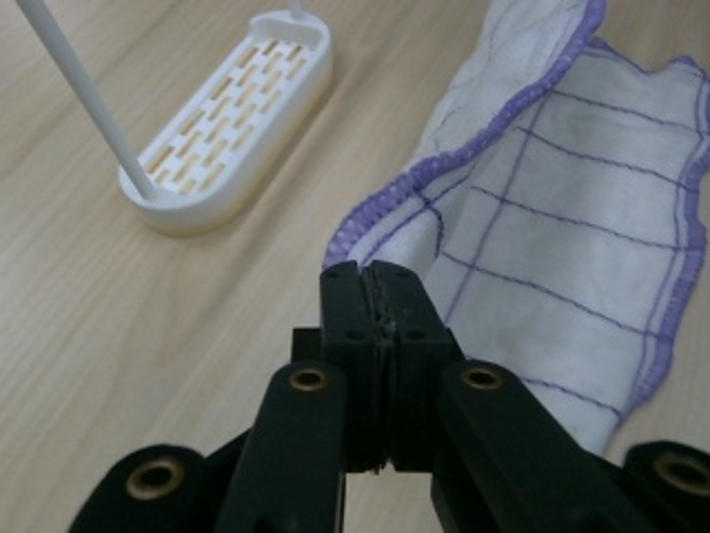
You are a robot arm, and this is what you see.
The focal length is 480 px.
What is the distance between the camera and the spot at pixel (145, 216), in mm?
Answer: Roughly 243 mm
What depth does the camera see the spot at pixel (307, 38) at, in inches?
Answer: Roughly 11.9 in
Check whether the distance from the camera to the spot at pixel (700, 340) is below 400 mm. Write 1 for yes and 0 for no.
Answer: 1
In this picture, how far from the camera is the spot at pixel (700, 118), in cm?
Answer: Roughly 26.8 cm
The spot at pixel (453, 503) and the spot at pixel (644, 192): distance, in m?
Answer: Roughly 0.232 m
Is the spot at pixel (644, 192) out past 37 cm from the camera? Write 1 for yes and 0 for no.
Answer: 0
